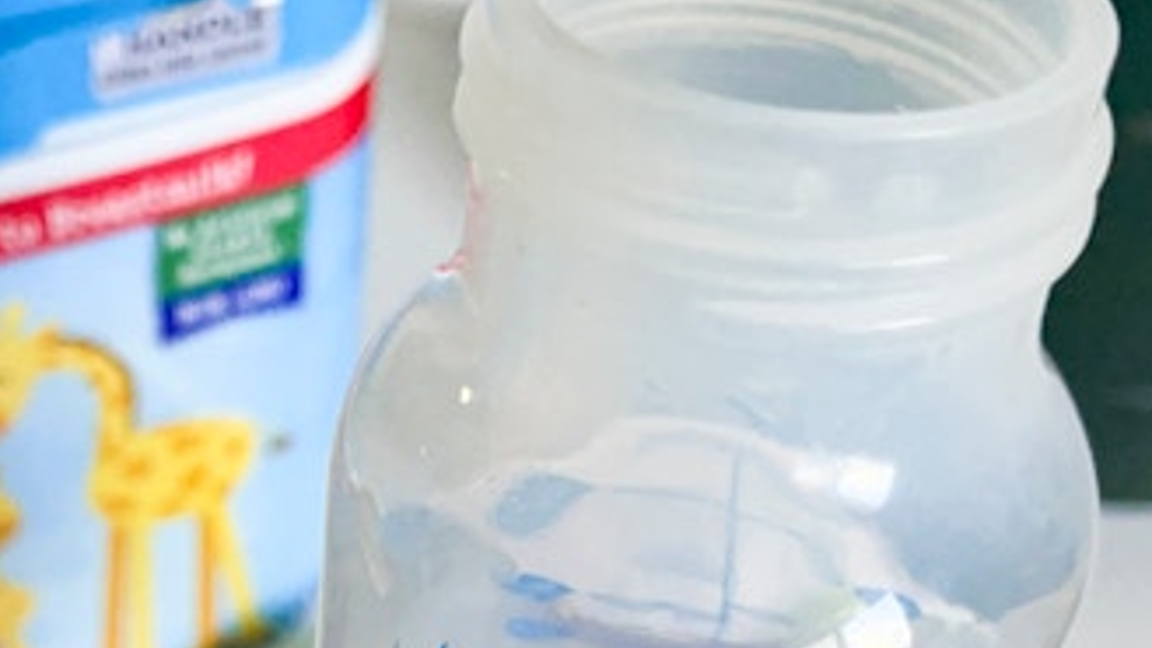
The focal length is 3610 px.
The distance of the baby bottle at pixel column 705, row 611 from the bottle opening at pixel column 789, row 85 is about 4.5 cm.
